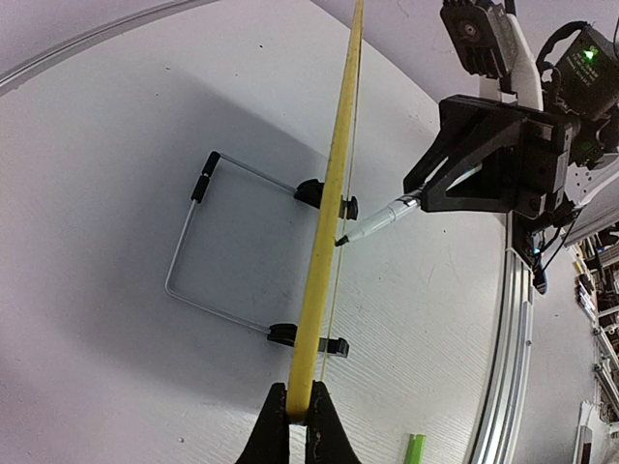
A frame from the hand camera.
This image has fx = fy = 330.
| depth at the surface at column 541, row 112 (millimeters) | 171 |
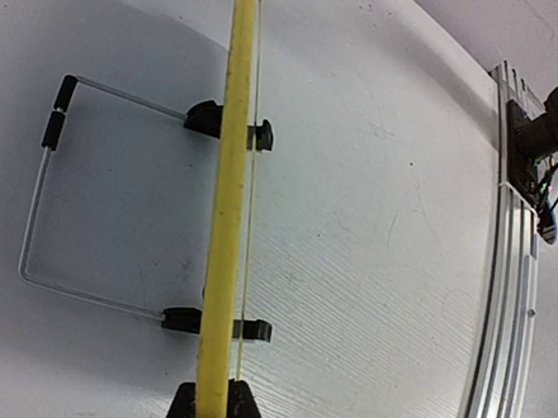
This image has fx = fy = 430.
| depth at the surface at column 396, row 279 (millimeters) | 393 |
